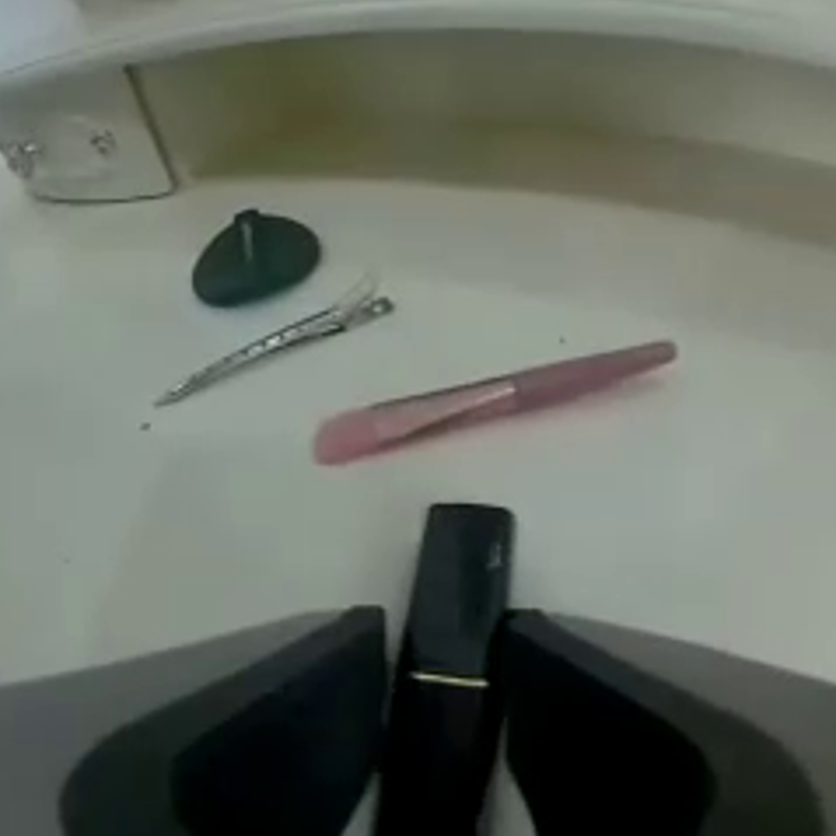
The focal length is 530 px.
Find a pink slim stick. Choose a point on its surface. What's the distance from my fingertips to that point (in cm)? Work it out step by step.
Where the fingertips would meet: pixel (415, 598), depth ~ 10.7 cm
Pink slim stick: pixel (494, 400), depth ~ 15.3 cm
Ahead = object depth - fingertip depth = 15.3 - 10.7 = 4.6 cm
Right of the fingertips ~ 2.1 cm
Down from the fingertips ~ -3.8 cm
Distance = sqrt(ahead**2 + right**2 + down**2) = sqrt(4.6**2 + 2.1**2 + (-3.8)**2) = 6.3 cm
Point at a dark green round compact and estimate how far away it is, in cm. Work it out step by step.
Location: (250, 260)
Opposite edges: (195, 286), (310, 228)
Apparent span = sqrt((310 - 195)**2 + (286 - 228)**2) = 129 px
Physical span ~ 5.3 cm
Distance from the camera = focal length * physical span / apparent span = 530 * 5.3 / 129 = 21.8 cm
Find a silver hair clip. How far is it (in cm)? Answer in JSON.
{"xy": [264, 348], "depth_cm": 18.3}
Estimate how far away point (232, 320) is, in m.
0.197
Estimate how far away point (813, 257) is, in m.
0.178
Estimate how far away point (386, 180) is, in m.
0.236
